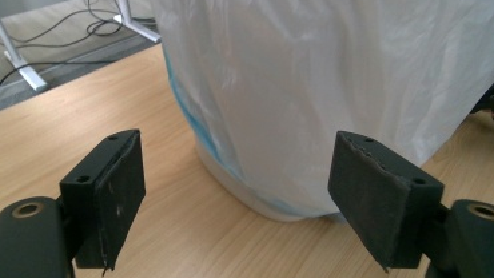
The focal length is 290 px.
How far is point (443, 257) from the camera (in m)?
0.066
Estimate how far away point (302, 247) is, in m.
0.293
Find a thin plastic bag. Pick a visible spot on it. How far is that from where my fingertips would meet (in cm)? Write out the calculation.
Where the fingertips would meet: at (243, 173), depth ~ 11.4 cm
Thin plastic bag: at (338, 80), depth ~ 15.8 cm
Forward = object depth - fingertip depth = 15.8 - 11.4 = 4.4 cm
Right of the fingertips ~ 5.6 cm
Down from the fingertips ~ -4.7 cm
Straight-line distance = sqrt(forward**2 + right**2 + down**2) = sqrt(4.4**2 + 5.6**2 + (-4.7)**2) = 8.5 cm
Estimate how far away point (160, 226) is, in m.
0.305
